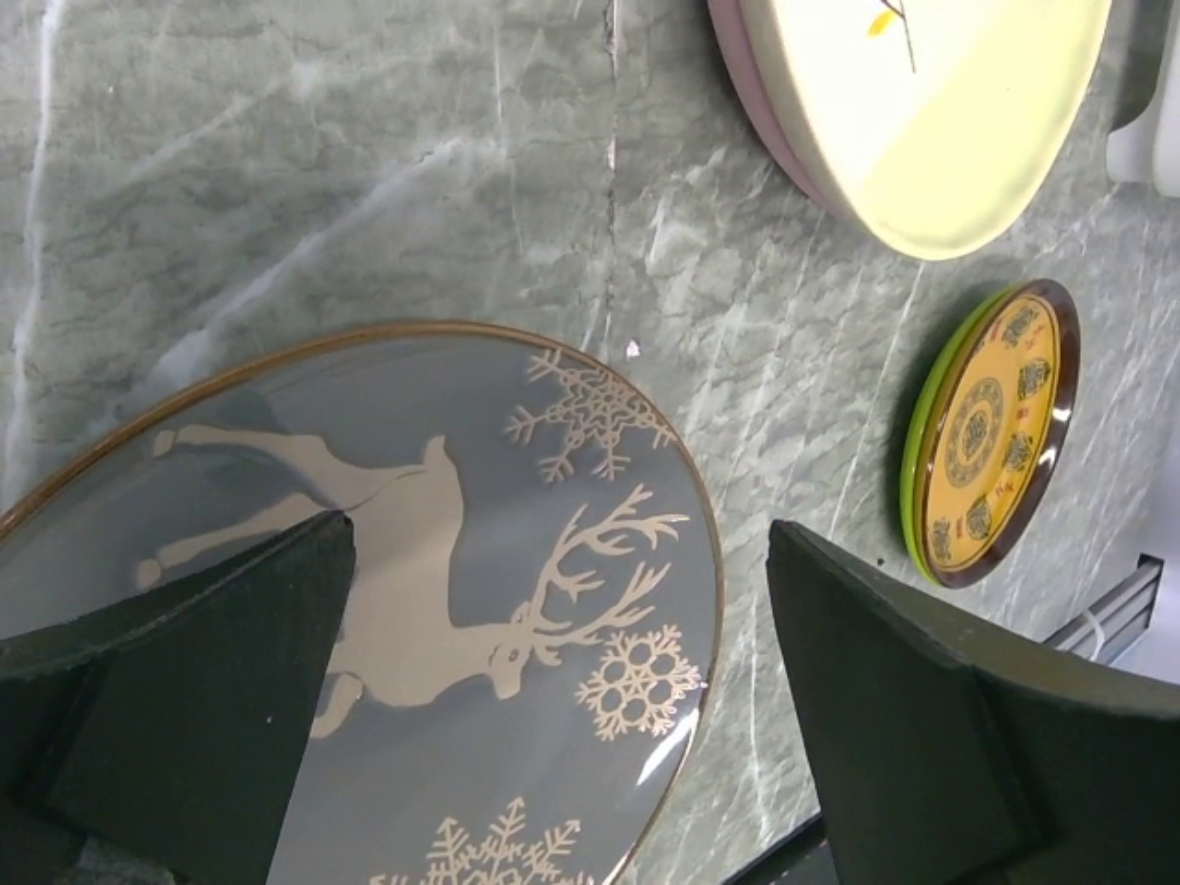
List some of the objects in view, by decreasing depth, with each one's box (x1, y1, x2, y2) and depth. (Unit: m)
- orange patterned plate: [916, 280, 1080, 586], 0.369 m
- green plate: [900, 286, 1018, 583], 0.304 m
- gray reindeer plate: [0, 323, 721, 885], 0.212 m
- pink bowl: [708, 0, 839, 214], 0.202 m

